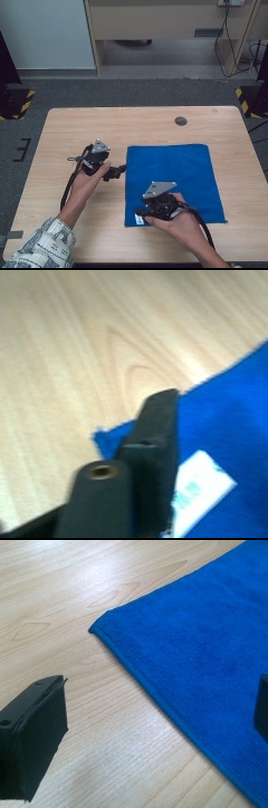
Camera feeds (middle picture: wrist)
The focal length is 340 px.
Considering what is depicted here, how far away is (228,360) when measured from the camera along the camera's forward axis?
16.5 cm

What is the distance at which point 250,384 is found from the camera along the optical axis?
0.154m

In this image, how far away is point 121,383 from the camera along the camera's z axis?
175mm

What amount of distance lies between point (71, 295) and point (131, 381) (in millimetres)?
76

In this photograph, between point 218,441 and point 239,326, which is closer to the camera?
point 218,441

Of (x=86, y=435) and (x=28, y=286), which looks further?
(x=28, y=286)

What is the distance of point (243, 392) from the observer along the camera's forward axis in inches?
6.02

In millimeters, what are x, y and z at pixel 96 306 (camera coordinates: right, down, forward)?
(-21, -58, 204)

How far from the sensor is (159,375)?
0.562ft

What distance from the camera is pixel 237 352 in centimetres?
16.6

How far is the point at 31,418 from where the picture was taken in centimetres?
17.8

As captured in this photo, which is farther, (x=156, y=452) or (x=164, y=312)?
(x=164, y=312)

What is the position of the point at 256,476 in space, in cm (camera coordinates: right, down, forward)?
(5.1, 3.1, 13.3)

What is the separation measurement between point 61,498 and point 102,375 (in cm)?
6.3

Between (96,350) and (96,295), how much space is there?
0.042m

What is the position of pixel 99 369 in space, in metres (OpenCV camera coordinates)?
(-0.017, -0.018, 0.182)

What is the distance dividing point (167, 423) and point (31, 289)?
0.576 ft

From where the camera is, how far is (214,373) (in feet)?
0.536

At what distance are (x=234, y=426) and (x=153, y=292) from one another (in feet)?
0.325

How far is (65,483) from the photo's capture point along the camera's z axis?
0.158 m

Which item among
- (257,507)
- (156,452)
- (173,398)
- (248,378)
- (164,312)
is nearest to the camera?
(156,452)

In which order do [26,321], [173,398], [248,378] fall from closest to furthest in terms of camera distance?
1. [173,398]
2. [248,378]
3. [26,321]

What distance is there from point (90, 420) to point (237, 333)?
8.8 centimetres
